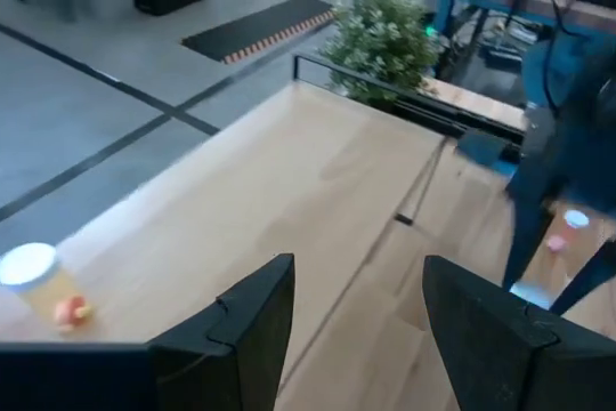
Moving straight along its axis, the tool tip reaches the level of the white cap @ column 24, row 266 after 7 cm.
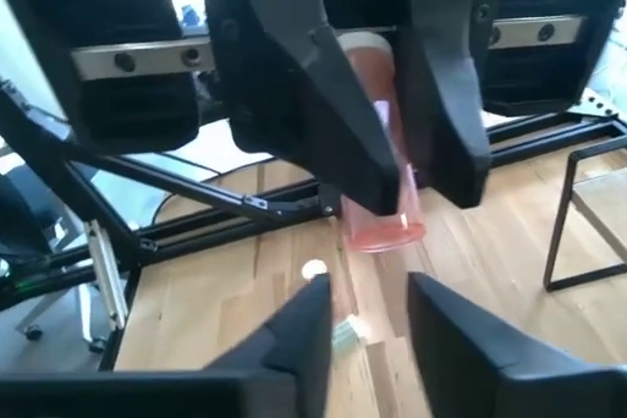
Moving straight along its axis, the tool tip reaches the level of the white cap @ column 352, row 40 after 3 cm.
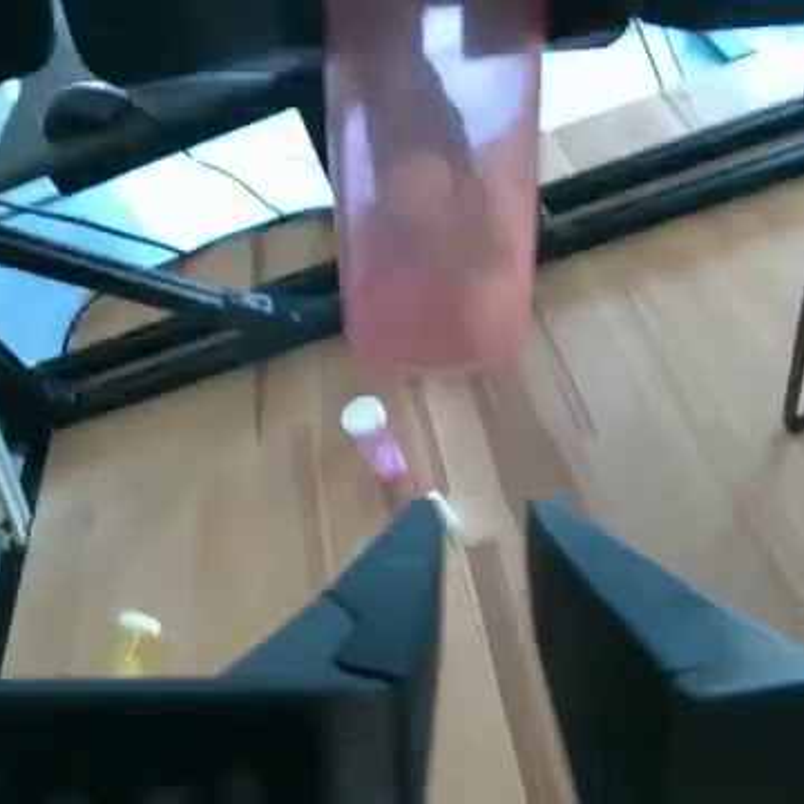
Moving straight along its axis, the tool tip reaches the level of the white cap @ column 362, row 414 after 32 cm.
